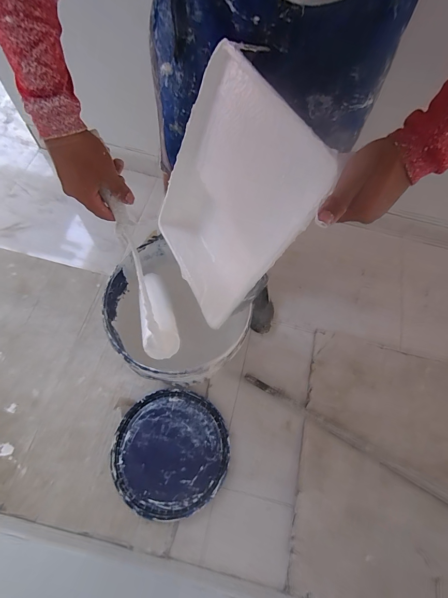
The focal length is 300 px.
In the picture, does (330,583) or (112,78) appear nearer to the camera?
(330,583)

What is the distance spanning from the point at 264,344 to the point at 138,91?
974mm

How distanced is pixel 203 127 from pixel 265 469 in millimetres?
849

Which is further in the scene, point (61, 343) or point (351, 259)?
point (351, 259)

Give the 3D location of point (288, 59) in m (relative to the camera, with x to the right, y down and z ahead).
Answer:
(0.093, -0.346, 0.434)

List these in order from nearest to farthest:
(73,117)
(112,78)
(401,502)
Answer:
(73,117) → (401,502) → (112,78)

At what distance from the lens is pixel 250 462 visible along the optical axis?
33.25 inches

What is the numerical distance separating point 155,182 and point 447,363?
1.212 meters

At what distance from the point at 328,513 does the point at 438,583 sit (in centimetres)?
31.5

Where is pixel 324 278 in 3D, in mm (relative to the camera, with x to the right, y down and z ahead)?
(349, -73, 1045)

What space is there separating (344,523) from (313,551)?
4.25 inches

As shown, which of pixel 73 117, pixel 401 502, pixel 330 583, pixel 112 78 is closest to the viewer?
pixel 73 117

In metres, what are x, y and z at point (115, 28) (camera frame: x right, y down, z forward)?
(-0.338, -0.838, 0.929)

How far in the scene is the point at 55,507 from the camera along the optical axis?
753 millimetres

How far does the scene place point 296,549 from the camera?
772 mm

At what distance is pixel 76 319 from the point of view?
961mm

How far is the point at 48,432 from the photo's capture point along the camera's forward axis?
824 millimetres

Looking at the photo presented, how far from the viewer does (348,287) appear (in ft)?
3.445

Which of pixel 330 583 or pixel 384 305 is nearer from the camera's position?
pixel 330 583

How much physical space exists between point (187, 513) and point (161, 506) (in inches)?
2.79

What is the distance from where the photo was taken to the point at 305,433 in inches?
34.14

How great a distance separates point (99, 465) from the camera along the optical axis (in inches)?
31.30

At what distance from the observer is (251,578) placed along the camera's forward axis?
2.442ft
